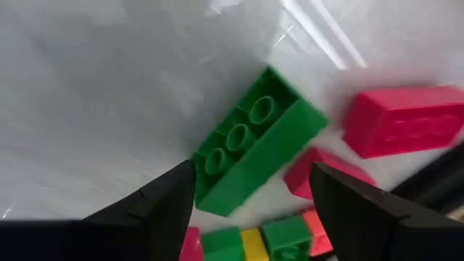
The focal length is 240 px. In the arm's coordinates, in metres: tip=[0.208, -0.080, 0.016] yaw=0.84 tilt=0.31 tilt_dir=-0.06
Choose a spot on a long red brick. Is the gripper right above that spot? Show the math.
Long red brick: at (402, 119)
Going straight down, the gripper lands at: (253, 170)
Offset right in the image ≈ 0.076 m
Offset up in the image ≈ 0.017 m
Image right, in the arm's axes = (cos(yaw), sin(yaw)) = (cos(0.84), sin(0.84)) = (0.667, 0.745)
Image up, in the arm's axes = (-sin(yaw), cos(yaw)) = (-0.745, 0.667)
Move = offset right × image right + offset up × image up = 0.076 × (0.667, 0.745) + 0.017 × (-0.745, 0.667) = (0.038, 0.068) m
Goal = tip + move = (0.208, -0.080) + (0.038, 0.068) = (0.246, -0.012) m
Length of the move = √(0.038² + 0.068²) = 0.078 m
Lined up (within 0.02 m)? 0.078 ≥ 0.02, so no
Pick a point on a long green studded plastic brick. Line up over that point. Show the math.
Long green studded plastic brick: at (253, 141)
Going straight down, the gripper lands at: (253, 170)
Offset right in the image ≈ -0.002 m
Offset up in the image ≈ 0.019 m
Image right, in the arm's axes = (cos(yaw), sin(yaw)) = (cos(0.84), sin(0.84)) = (0.667, 0.745)
Image up, in the arm's axes = (-sin(yaw), cos(yaw)) = (-0.745, 0.667)
Move = offset right × image right + offset up × image up = -0.002 × (0.667, 0.745) + 0.019 × (-0.745, 0.667) = (-0.015, 0.011) m
Goal = tip + move = (0.208, -0.080) + (-0.015, 0.011) = (0.193, -0.069) m
Length of the move = √((-0.015)² + 0.011²) = 0.019 m
Lined up to begin with (within 0.02 m)? 0.019 < 0.02, so yes
